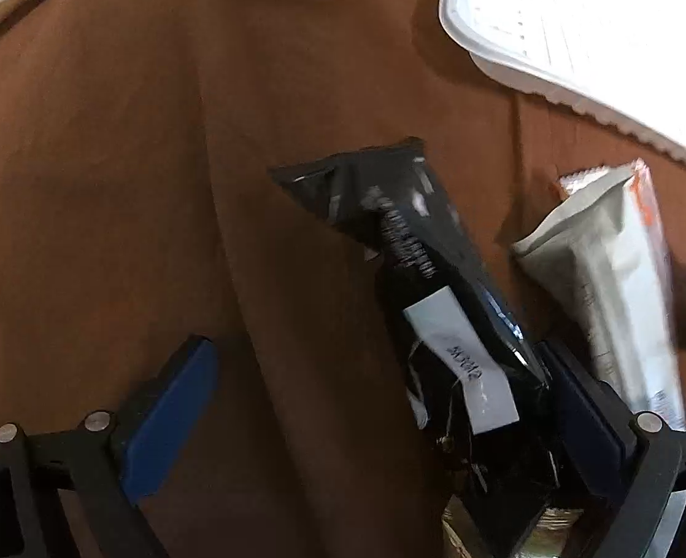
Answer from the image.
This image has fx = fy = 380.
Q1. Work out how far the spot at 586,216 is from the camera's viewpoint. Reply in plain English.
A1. Roughly 8.8 centimeters.

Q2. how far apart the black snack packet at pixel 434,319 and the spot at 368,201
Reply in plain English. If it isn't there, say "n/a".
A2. roughly 3.2 centimeters

